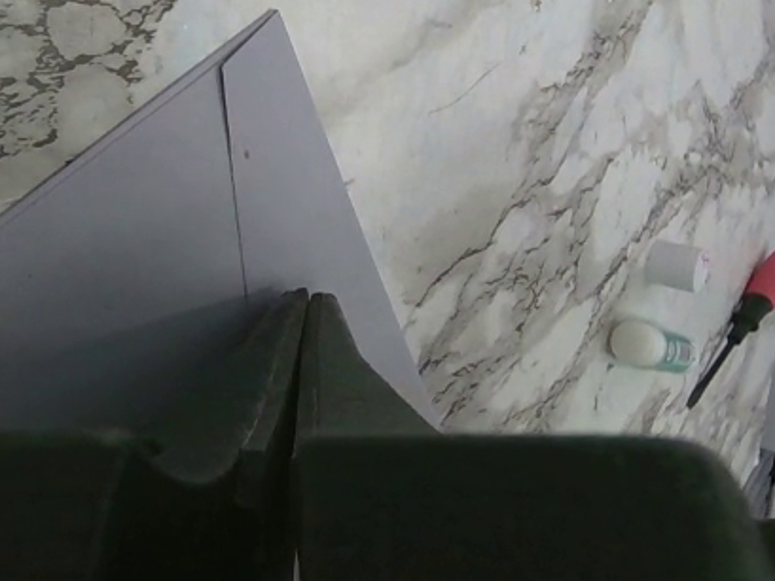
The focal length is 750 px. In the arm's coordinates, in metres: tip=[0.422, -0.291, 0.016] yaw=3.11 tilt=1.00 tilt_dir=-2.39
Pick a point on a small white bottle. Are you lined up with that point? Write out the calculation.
Small white bottle: pixel (641, 343)
Where the gripper would land, going straight down: (284, 302)
Offset right in the image: about 0.189 m
Offset up in the image: about -0.067 m
Image right, in the arm's axes = (cos(yaw), sin(yaw)) = (cos(3.11), sin(3.11)) = (-1.000, 0.032)
Image up, in the arm's axes = (-sin(yaw), cos(yaw)) = (-0.032, -1.000)
Move = offset right * image right + offset up * image up = 0.189 * (-1.000, 0.032) + (-0.067) * (-0.032, -1.000) = (-0.187, 0.073) m
Target = tip + move = (0.422, -0.291) + (-0.187, 0.073) = (0.235, -0.218) m
Length of the move = sqrt((-0.187)^2 + 0.073^2) = 0.201 m
Lined up (within 0.02 m)? 0.201 >= 0.02, so no
